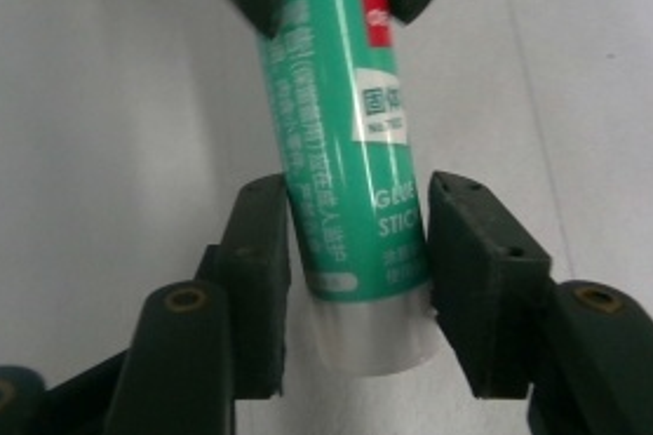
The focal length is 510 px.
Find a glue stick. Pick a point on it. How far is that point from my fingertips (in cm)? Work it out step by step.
Where the fingertips would meet: at (354, 216), depth ≈ 11.2 cm
Glue stick: at (337, 109), depth ≈ 7.8 cm
Ahead = object depth - fingertip depth = 7.8 - 11.2 = -3.4 cm
Right of the fingertips ≈ -0.5 cm
Down from the fingertips ≈ -1.8 cm
Straight-line distance = √(ahead² + right² + down²) = √((-3.4)² + (-0.5)² + (-1.8)²) = 3.9 cm
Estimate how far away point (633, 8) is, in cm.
17.3
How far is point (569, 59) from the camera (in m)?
0.162
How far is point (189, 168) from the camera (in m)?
0.128
